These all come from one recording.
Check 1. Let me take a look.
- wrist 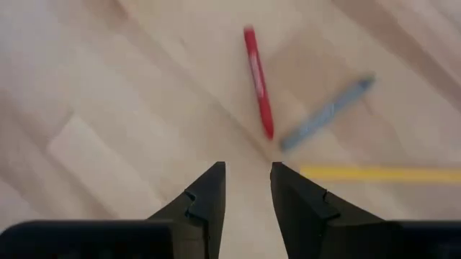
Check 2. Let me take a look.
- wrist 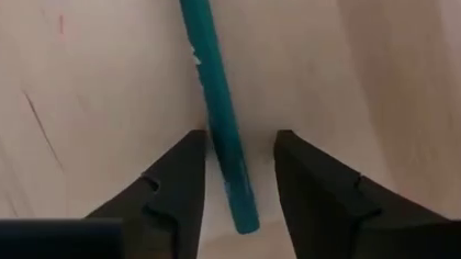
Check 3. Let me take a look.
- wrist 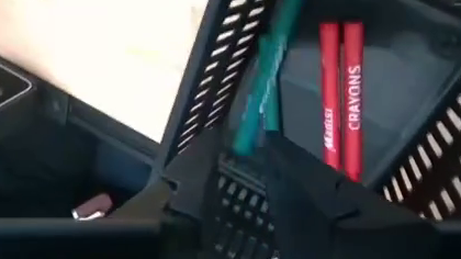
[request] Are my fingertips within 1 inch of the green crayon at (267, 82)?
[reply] No.
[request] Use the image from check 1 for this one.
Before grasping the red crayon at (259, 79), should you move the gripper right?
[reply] Yes.
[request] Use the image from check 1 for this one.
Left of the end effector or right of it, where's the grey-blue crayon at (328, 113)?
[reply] Right.
